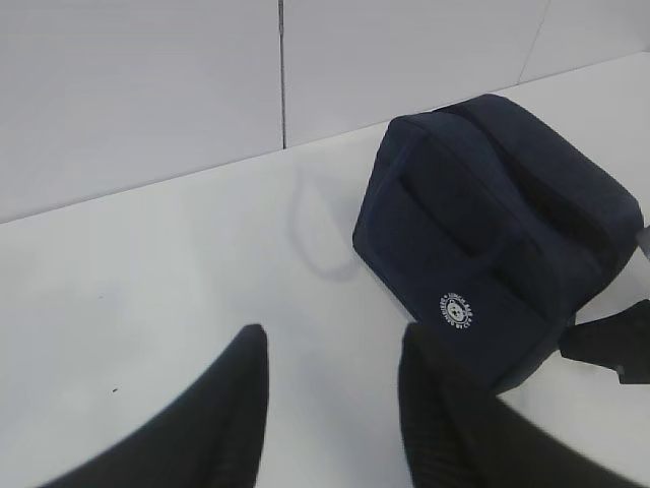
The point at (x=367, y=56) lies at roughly 60.7 cm from the camera.
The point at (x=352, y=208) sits 60.6 cm from the camera.
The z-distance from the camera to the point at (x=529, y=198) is 39.6 cm.
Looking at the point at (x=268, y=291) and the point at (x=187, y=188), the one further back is the point at (x=187, y=188).
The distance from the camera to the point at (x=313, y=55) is 57.1 cm.
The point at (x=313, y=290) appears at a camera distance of 52.7 cm.
